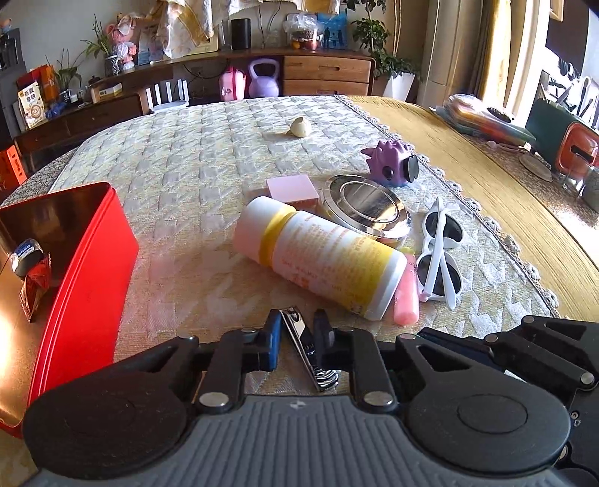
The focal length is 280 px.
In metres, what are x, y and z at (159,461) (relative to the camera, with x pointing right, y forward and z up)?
(-0.026, 0.037, -0.040)

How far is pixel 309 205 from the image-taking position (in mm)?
252

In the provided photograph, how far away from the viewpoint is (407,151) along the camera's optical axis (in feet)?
0.869

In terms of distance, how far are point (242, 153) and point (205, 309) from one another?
0.222 meters

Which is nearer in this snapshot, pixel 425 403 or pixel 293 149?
pixel 425 403

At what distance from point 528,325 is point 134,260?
0.277 m

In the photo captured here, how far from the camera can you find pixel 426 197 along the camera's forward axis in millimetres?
277

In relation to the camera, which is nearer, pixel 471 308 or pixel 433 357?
pixel 433 357

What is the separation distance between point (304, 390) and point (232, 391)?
0.305 ft

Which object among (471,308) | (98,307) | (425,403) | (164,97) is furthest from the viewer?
(164,97)

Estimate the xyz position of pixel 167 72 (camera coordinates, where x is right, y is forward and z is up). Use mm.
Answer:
(-784, 1326, 1081)

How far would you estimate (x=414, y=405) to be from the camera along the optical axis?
0.055 meters

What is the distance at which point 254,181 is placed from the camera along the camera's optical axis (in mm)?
284

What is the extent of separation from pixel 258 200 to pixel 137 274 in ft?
0.368

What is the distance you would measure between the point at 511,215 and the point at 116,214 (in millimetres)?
407

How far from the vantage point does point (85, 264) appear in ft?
0.427

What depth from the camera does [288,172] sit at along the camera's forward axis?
0.297 metres

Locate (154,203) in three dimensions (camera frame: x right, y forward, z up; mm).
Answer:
(-143, 257, 46)

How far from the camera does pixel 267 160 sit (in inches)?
12.47

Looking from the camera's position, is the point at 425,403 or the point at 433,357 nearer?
the point at 425,403

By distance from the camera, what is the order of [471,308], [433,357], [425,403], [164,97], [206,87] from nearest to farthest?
[425,403], [433,357], [471,308], [164,97], [206,87]

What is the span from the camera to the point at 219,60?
4.852 feet

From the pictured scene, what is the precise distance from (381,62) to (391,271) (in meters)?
1.655
